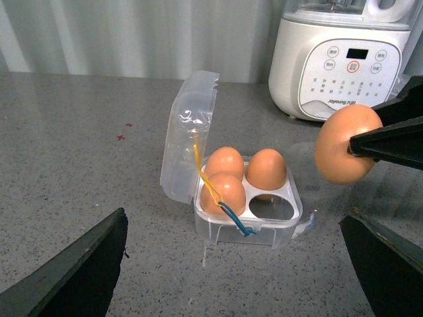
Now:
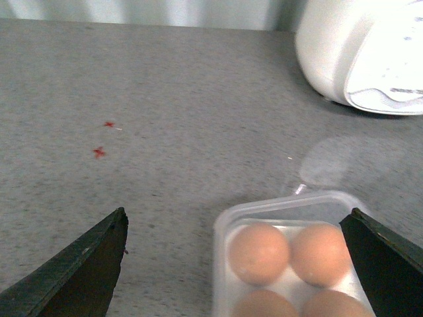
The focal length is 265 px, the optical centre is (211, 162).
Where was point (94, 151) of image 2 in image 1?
[117, 137]
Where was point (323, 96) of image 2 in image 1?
[288, 115]
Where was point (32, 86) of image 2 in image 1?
[77, 106]
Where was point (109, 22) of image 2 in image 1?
[134, 76]
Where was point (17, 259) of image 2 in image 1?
[61, 182]
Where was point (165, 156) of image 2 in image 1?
hidden
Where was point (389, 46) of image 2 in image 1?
[320, 70]
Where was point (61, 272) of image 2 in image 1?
on the gripper
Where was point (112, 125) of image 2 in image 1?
[131, 125]
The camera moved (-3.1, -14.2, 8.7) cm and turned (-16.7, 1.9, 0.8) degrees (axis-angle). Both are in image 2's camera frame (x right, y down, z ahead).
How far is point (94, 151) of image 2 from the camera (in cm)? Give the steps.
Match in image 1: (117, 137)
Lens distortion: small
With the camera's turn undone = (117, 137) rotated by (16.7, -1.9, -0.8) degrees = (99, 55)
Shift in y = 55 − 151 = -96 px
Pixels from centre = 55 − 162 = -107 px
Depth = (focal length × move down − pixels from centre × move ahead) / shift = (265 × (-14.2) − (-107) × 8.7) / (-96) = (-3763 − (-930.9)) / (-96) = -2832.1 / (-96) = 29.5 cm
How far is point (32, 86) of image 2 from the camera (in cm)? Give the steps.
Match in image 1: (77, 106)
Lens distortion: small
With the camera's turn undone = (77, 106) rotated by (16.7, -1.9, -0.8) degrees = (48, 18)
Shift in y = 18 − 86 = -68 px
Pixels from centre = 18 − 162 = -144 px
Depth = (focal length × move down − pixels from centre × move ahead) / shift = (265 × (-14.2) − (-144) × 8.7) / (-68) = (-3763 − (-1252.8)) / (-68) = -2510.2 / (-68) = 36.9 cm
